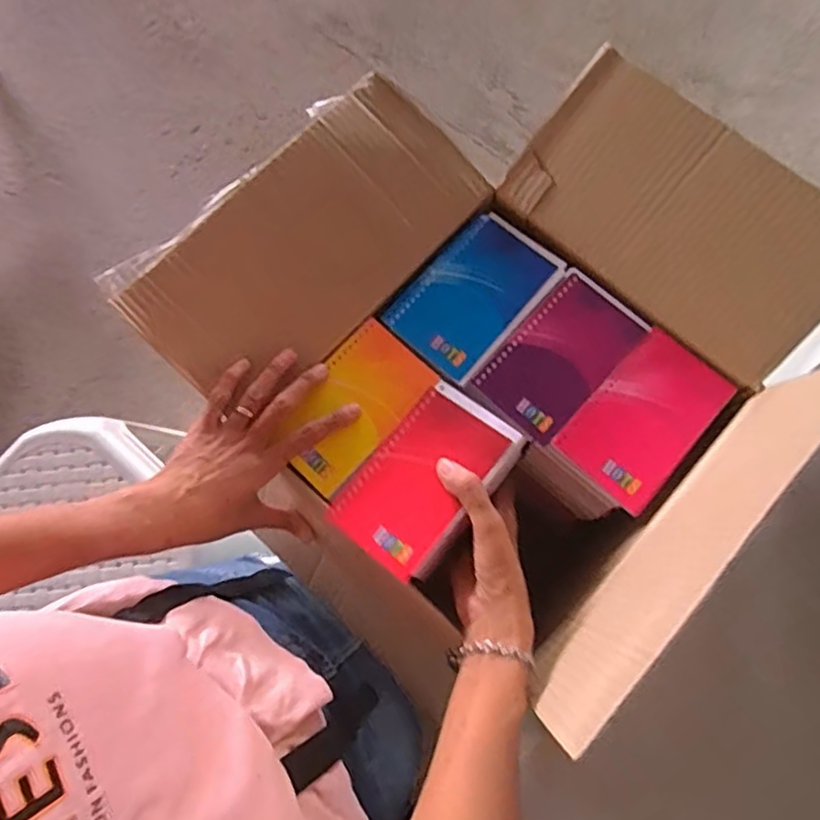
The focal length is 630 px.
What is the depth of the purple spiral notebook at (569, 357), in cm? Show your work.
Endpoints: (610, 296), (501, 414)
Physical span ≈ 13.3 cm
Apparent span = √((610 − 501)² + (414 − 296)²) = 161 px
Depth = focal length × physical span / apparent span = 630 × 13.3 / 161 = 52.0 cm
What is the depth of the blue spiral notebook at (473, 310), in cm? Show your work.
Endpoints: (525, 235), (416, 352)
Physical span ≈ 13.6 cm
Apparent span = √((525 − 416)² + (352 − 235)²) = 160 px
Depth = focal length × physical span / apparent span = 630 × 13.6 / 160 = 53.5 cm
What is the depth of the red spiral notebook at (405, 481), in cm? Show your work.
Endpoints: (484, 408), (368, 555)
Physical span ≈ 14.2 cm
Apparent span = √((484 − 368)² + (555 − 408)²) = 187 px
Depth = focal length × physical span / apparent span = 630 × 14.2 / 187 = 47.8 cm
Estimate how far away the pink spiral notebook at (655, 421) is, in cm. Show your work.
Endpoints: (695, 355), (592, 481)
Physical span ≈ 13.0 cm
Apparent span = √((695 − 592)² + (481 − 355)²) = 163 px
Depth = focal length × physical span / apparent span = 630 × 13.0 / 163 = 50.2 cm
